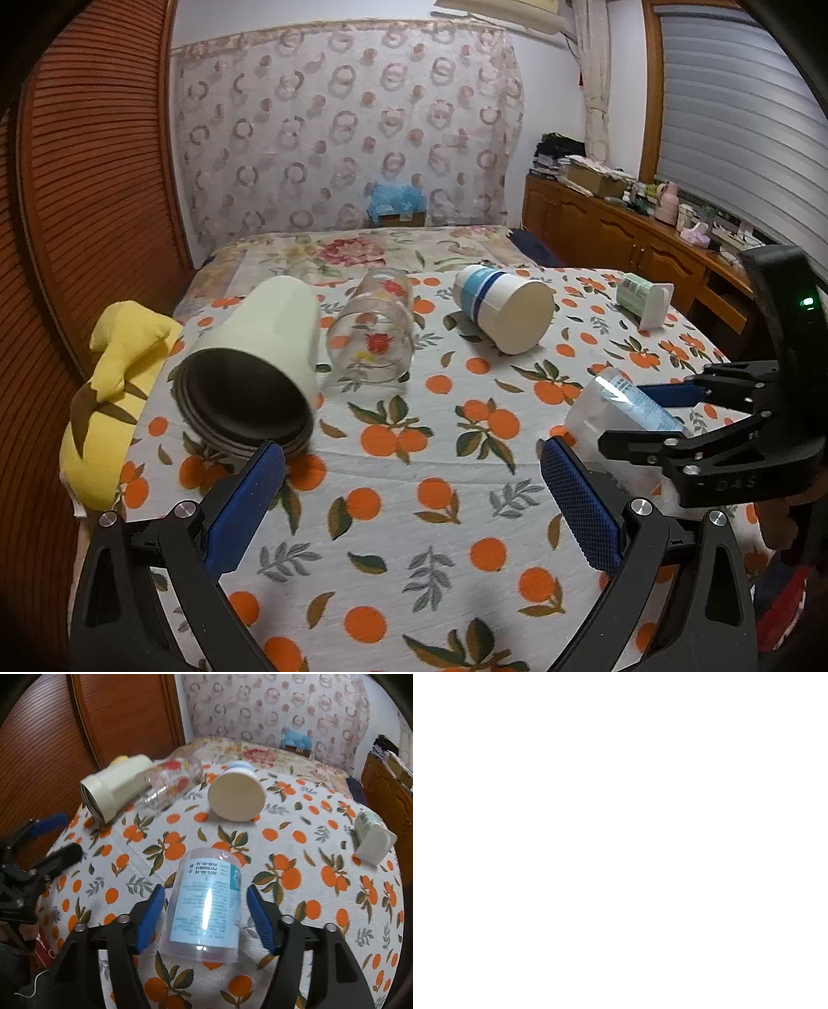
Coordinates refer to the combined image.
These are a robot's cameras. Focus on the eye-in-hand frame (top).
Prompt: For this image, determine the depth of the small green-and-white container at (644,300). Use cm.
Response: Approx. 31cm.

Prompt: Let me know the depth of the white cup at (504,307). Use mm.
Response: Approx. 249mm.

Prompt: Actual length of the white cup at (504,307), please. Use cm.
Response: Approx. 10cm.

